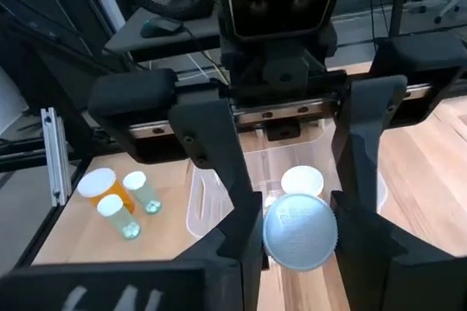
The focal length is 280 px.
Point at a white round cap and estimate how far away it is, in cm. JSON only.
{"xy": [299, 230], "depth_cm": 9.2}
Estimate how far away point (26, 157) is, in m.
0.50
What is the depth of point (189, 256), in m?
0.06
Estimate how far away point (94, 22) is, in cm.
216.7
